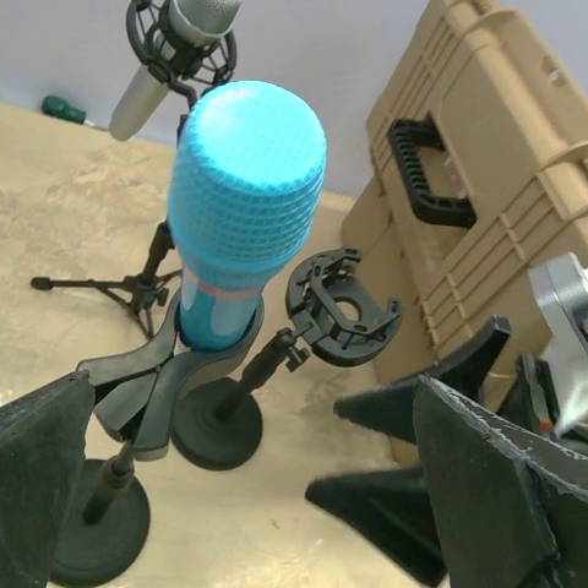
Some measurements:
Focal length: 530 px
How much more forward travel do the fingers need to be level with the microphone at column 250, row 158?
It's 0.029 m.
